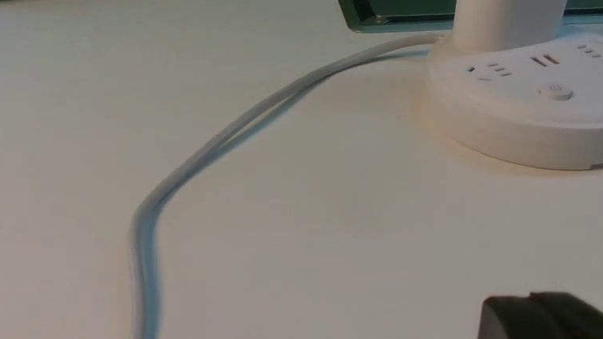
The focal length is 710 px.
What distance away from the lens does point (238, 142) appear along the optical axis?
0.41 meters

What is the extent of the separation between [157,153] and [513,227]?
0.634 ft

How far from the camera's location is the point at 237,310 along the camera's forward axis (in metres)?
0.30

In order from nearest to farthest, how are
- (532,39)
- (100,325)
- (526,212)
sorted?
(100,325)
(526,212)
(532,39)

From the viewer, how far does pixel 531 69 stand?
42.2 centimetres

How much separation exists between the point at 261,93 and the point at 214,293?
175 millimetres

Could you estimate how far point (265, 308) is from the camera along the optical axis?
1.006 feet

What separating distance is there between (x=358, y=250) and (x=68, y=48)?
0.926 feet

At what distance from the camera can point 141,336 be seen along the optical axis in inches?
11.42

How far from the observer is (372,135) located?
0.42 meters

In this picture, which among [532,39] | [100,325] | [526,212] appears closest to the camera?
[100,325]

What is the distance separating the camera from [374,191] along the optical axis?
0.38m

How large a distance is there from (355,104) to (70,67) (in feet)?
0.65

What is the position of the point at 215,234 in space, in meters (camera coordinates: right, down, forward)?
(-0.042, 0.032, 0.345)

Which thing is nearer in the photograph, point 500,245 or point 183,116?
point 500,245

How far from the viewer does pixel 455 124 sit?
0.41 m

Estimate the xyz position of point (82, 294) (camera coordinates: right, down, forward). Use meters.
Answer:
(-0.096, 0.055, 0.311)

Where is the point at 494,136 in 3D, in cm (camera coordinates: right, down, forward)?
(10.3, -1.8, 39.2)

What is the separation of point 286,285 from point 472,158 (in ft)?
0.46

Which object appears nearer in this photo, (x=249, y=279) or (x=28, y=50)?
(x=249, y=279)

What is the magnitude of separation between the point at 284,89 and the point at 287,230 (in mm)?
138

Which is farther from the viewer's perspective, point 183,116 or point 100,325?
point 183,116

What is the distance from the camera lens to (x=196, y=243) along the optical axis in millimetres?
339
